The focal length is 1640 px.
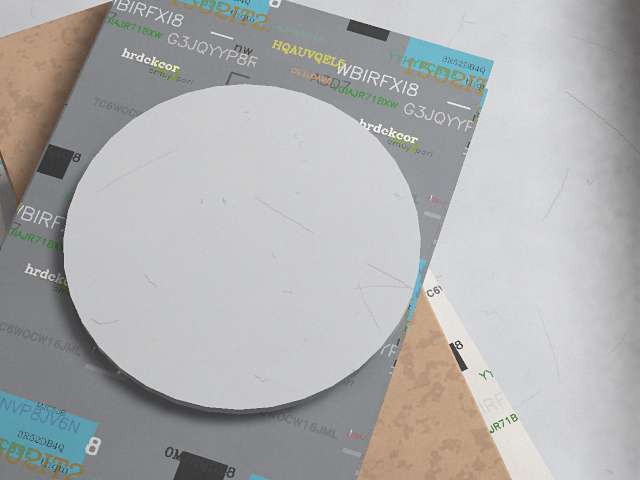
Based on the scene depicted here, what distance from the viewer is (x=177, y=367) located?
448 millimetres

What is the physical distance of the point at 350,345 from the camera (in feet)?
1.48

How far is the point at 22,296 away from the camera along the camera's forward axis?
0.46 metres

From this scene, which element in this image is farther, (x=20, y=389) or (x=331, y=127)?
(x=331, y=127)

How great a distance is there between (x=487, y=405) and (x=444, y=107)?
128 mm

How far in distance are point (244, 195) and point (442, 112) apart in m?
0.07

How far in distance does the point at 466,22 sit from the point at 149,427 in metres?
0.27

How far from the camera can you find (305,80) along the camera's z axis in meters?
0.49

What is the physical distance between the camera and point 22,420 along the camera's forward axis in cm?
44.5

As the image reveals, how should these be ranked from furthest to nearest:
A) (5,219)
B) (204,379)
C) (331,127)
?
(5,219) → (331,127) → (204,379)

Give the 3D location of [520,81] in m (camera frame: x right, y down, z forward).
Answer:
(0.078, -0.062, 0.639)

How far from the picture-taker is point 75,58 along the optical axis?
0.51 m

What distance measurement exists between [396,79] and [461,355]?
0.411 feet

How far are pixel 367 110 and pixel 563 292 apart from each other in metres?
0.15

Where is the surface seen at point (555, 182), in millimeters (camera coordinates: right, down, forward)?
(89, -22, 621)

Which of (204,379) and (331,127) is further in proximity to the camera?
(331,127)

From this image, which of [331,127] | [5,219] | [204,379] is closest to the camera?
[204,379]

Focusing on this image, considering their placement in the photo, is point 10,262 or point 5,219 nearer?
point 10,262

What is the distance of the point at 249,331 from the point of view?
0.45 m

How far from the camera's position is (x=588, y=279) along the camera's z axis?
1.983 feet

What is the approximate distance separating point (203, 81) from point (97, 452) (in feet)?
0.39

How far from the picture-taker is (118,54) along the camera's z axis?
494 millimetres

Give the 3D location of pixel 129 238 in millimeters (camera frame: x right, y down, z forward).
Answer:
(-54, 0, 464)
